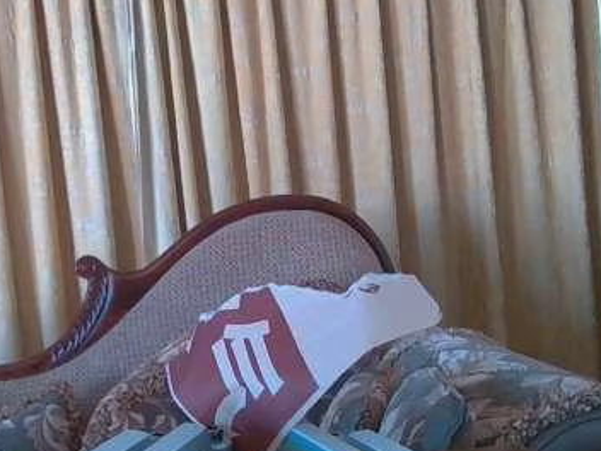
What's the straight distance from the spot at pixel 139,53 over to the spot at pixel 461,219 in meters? 1.27 meters
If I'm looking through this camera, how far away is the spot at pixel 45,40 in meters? 2.17 meters
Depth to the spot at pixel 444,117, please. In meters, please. 2.49 meters
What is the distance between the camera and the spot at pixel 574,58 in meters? 2.53 meters
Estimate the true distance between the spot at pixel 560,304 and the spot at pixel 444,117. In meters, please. 0.80 meters
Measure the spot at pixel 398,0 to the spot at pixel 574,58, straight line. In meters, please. 0.65 meters
